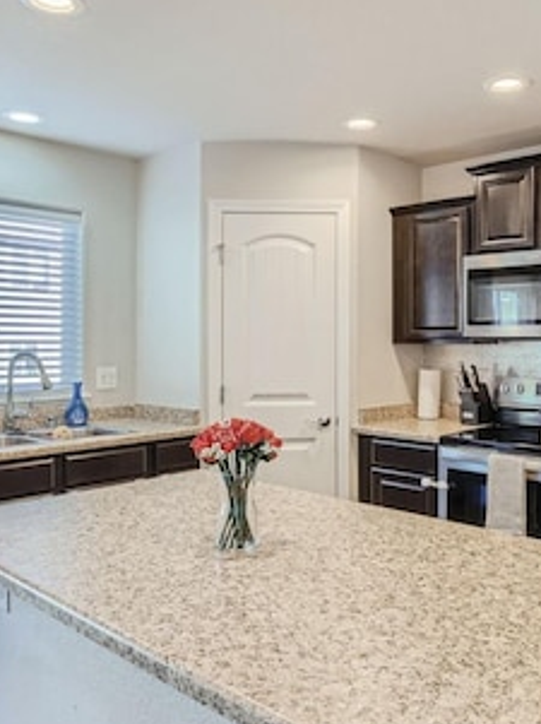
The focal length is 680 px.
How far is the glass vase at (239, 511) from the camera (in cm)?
159.5
